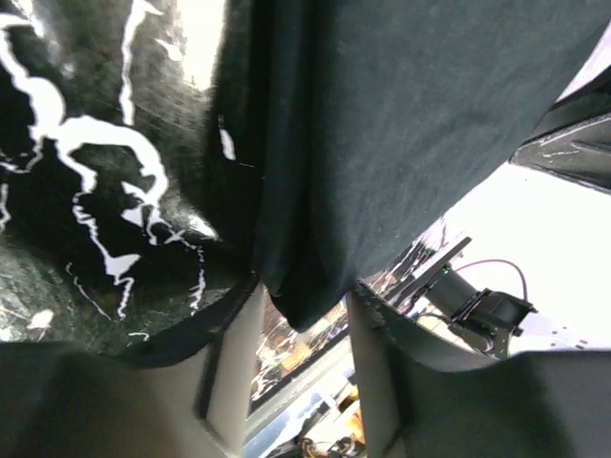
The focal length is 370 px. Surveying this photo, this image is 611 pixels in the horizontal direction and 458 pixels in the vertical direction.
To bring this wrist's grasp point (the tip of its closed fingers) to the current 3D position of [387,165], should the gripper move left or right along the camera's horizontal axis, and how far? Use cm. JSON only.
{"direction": "right", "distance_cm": 2.8}

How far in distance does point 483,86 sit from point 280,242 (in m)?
0.10

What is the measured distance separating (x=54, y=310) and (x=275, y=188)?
0.06 metres

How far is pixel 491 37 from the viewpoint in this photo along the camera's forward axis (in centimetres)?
12.4

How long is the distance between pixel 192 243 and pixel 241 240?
2.1 cm

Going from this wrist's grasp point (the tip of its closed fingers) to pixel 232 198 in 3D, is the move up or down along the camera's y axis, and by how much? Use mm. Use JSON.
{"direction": "up", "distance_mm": 29}

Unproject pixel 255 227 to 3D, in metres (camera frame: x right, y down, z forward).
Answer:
(-0.017, -0.002, 0.123)

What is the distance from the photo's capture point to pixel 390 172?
0.417ft

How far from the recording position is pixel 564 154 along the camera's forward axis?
240mm

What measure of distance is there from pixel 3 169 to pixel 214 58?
4.0 cm

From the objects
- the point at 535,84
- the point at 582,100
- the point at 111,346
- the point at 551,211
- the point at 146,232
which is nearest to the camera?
the point at 146,232

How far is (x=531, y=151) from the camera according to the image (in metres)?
0.24

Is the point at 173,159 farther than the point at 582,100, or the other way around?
the point at 582,100

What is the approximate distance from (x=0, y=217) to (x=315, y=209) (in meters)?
0.07

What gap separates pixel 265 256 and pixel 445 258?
0.50m

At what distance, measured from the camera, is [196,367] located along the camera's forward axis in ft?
0.20

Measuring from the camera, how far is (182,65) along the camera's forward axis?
0.222 feet

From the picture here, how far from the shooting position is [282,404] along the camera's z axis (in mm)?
442

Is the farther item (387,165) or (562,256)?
(562,256)

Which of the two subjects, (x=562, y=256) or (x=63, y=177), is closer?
(x=63, y=177)

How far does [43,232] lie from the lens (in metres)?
0.07

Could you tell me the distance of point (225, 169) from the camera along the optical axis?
95mm

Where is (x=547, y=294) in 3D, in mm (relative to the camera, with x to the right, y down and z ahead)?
(496, 128, 759)

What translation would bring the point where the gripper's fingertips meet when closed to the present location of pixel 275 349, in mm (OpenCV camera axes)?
(-20, 61, 105)

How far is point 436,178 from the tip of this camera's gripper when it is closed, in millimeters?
76

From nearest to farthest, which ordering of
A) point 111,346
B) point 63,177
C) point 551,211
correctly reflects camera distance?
point 63,177
point 111,346
point 551,211

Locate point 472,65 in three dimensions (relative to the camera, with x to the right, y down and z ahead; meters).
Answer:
(0.056, -0.057, 0.126)
